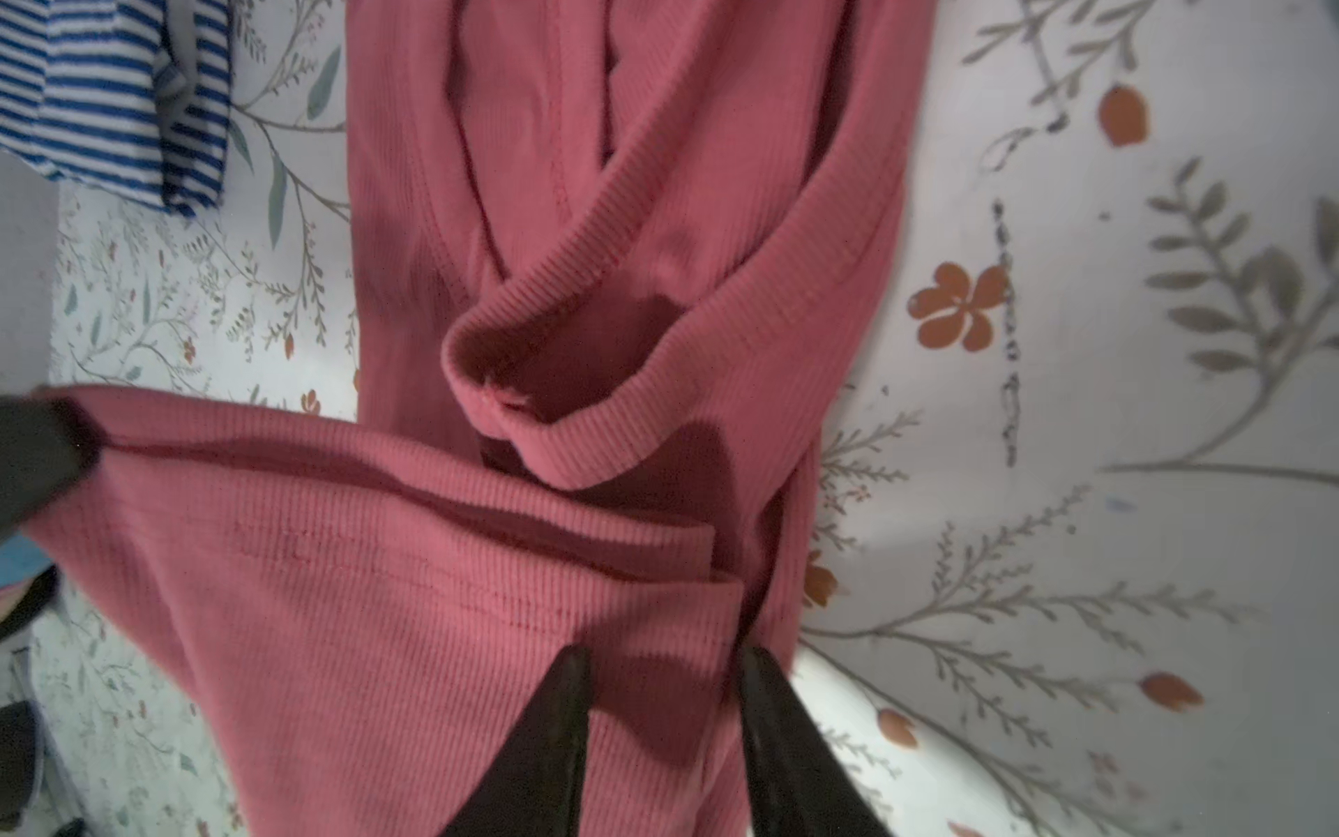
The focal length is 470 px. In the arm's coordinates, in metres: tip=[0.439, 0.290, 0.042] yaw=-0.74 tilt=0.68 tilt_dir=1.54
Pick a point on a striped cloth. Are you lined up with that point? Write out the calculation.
Striped cloth: at (114, 106)
Going straight down, the gripper lands at: (666, 677)
Gap right in the picture ≈ -0.278 m
Gap up in the picture ≈ 0.183 m
Picture right, in the arm's axes = (cos(yaw), sin(yaw)) = (cos(-0.74), sin(-0.74)) = (0.738, -0.674)
Picture up, in the arm's axes = (-sin(yaw), cos(yaw)) = (0.674, 0.738)
Move = gap right × picture right + gap up × picture up = -0.278 × (0.738, -0.674) + 0.183 × (0.674, 0.738) = (-0.082, 0.322) m
New position = tip + move = (0.439, 0.290) + (-0.082, 0.322) = (0.357, 0.612) m
Distance to move = √((-0.082)² + 0.322²) = 0.332 m
Lined up (within 0.02 m)? 0.332 ≥ 0.02, so no
